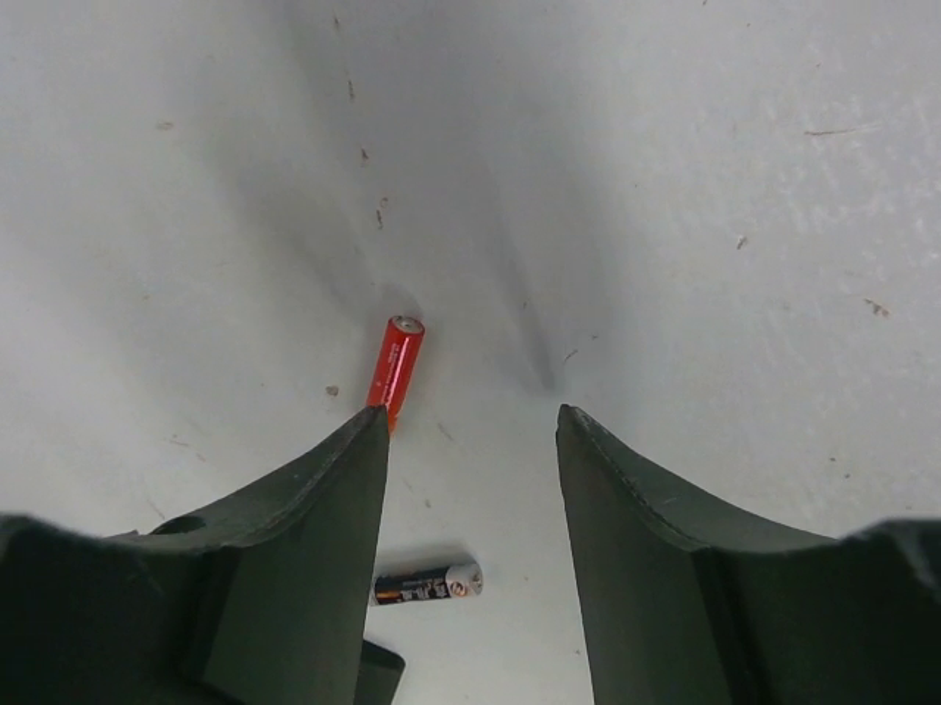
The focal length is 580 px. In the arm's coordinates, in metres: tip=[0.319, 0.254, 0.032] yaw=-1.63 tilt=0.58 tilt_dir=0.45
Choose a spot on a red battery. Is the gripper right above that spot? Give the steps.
Red battery: at (403, 338)
Spot straight below the gripper: (488, 397)
Gap right in the picture: about -0.021 m
Gap up in the picture: about 0.019 m
Picture right, in the arm's axes = (cos(yaw), sin(yaw)) = (cos(-1.63), sin(-1.63)) = (-0.059, -0.998)
Picture up, in the arm's axes = (-sin(yaw), cos(yaw)) = (0.998, -0.059)
Move = gap right * picture right + gap up * picture up = -0.021 * (-0.059, -0.998) + 0.019 * (0.998, -0.059) = (0.020, 0.020) m
New position = tip + move = (0.319, 0.254) + (0.020, 0.020) = (0.339, 0.274) m
Distance to move = sqrt(0.020^2 + 0.020^2) = 0.028 m
Lined up (within 0.02 m)? 0.028 >= 0.02, so no
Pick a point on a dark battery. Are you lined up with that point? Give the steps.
Dark battery: at (452, 580)
Spot straight below the gripper: (488, 397)
Gap right in the picture: about -0.010 m
Gap up in the picture: about -0.065 m
Picture right, in the arm's axes = (cos(yaw), sin(yaw)) = (cos(-1.63), sin(-1.63)) = (-0.059, -0.998)
Picture up, in the arm's axes = (-sin(yaw), cos(yaw)) = (0.998, -0.059)
Move = gap right * picture right + gap up * picture up = -0.010 * (-0.059, -0.998) + (-0.065) * (0.998, -0.059) = (-0.064, 0.014) m
New position = tip + move = (0.319, 0.254) + (-0.064, 0.014) = (0.255, 0.268) m
Distance to move = sqrt((-0.064)^2 + 0.014^2) = 0.066 m
Lined up (within 0.02 m)? 0.066 >= 0.02, so no
